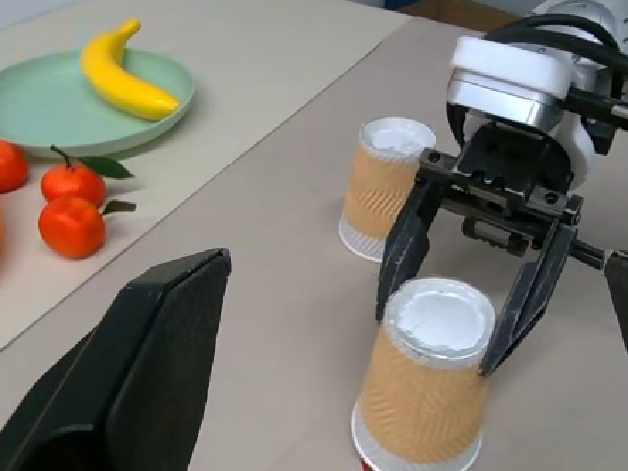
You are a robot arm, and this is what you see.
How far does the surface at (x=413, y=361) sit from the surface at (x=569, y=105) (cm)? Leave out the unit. 12.9
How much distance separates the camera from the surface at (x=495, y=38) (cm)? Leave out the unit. 24.7
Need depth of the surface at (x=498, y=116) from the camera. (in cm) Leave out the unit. 23.1
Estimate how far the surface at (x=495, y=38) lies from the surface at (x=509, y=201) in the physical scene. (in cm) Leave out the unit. 7.5
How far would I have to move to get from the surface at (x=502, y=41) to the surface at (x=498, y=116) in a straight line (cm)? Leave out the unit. 4.1
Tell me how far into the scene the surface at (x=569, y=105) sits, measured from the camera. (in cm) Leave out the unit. 23.1
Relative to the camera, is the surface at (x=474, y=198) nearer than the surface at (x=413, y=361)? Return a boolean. false
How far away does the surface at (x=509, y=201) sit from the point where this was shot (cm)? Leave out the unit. 25.2
